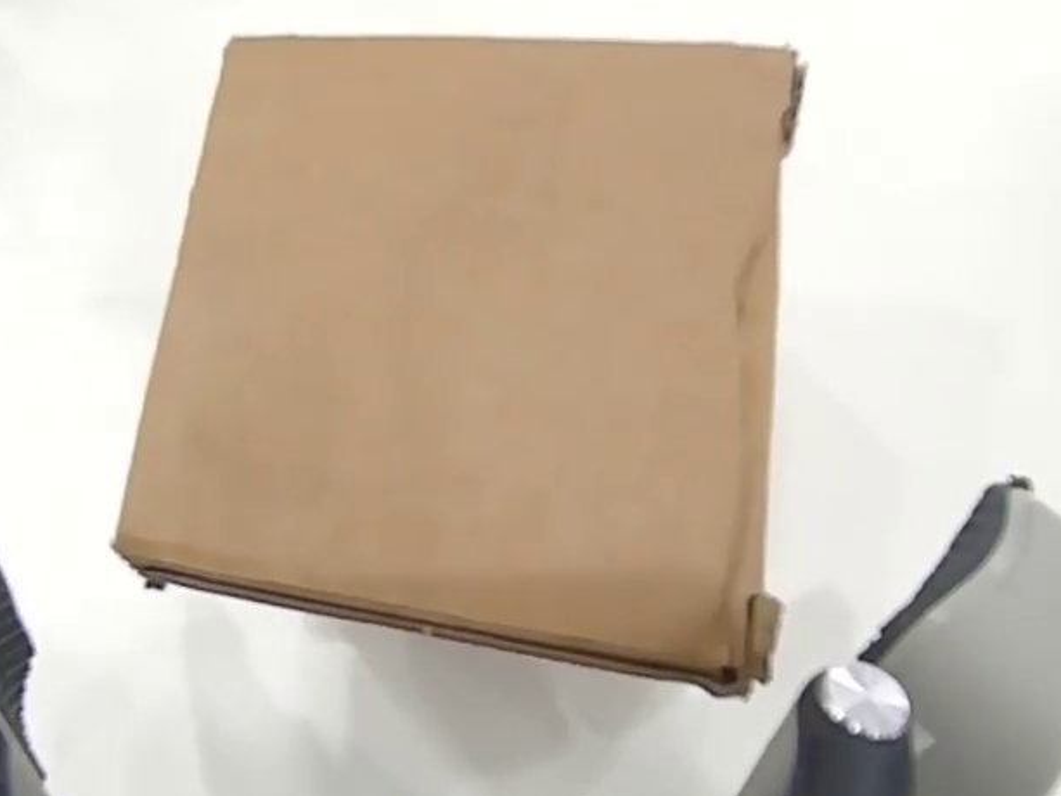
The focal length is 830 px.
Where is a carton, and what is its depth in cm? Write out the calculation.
Position in the image: (466, 336)
Edge pixels: (158, 341), (774, 370)
Span in the image = sqrt((774 - 158)**2 + (370 - 341)**2) = 617 px
Actual span ~ 8.1 cm
Distance = focal length * actual span / span in the image = 830 * 8.1 / 617 = 10.9 cm
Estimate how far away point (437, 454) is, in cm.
10.5
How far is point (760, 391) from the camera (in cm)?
10.1
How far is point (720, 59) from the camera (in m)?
0.108
